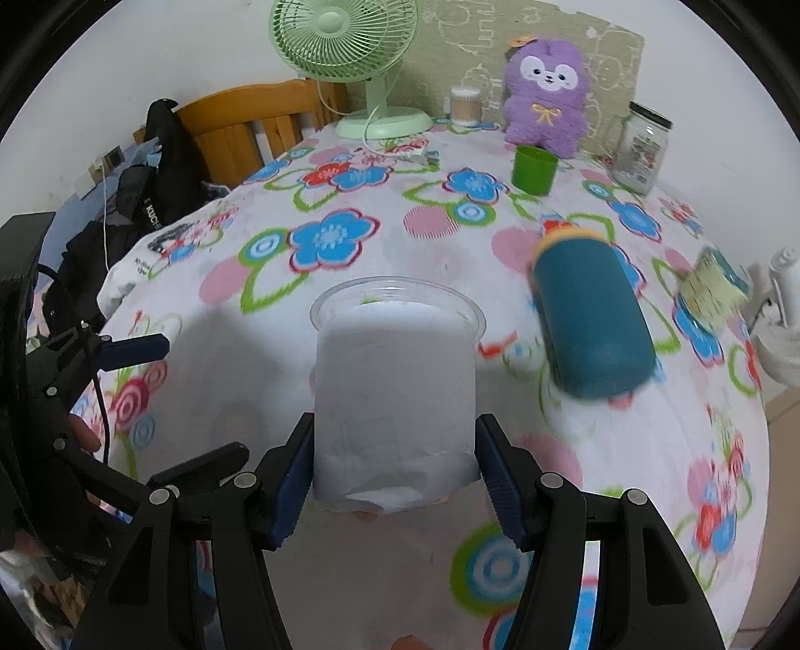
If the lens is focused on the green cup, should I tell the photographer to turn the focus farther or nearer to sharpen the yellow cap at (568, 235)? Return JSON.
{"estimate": "nearer"}
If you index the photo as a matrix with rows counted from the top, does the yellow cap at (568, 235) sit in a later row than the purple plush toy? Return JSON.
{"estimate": "yes"}
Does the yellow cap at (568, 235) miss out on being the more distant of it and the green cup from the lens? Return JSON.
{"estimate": "yes"}
